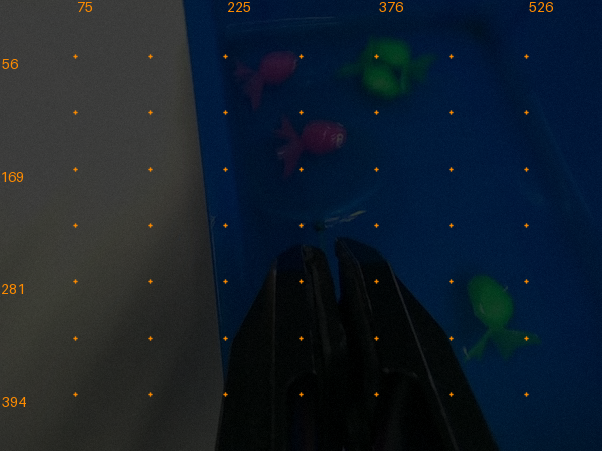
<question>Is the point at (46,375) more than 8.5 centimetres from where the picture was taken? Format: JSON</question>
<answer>{"answer": true}</answer>
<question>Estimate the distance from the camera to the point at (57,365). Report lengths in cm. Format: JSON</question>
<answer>{"answer_cm": 17.2}</answer>
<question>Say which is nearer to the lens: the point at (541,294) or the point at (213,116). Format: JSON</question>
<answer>{"answer": "point at (213,116)"}</answer>
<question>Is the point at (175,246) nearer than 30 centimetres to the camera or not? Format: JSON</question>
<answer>{"answer": true}</answer>
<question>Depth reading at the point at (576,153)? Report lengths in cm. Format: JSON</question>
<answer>{"answer_cm": 18.9}</answer>
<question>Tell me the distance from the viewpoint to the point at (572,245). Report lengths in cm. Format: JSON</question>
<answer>{"answer_cm": 18.7}</answer>
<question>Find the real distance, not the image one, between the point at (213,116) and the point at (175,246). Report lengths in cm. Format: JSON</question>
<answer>{"answer_cm": 9.0}</answer>
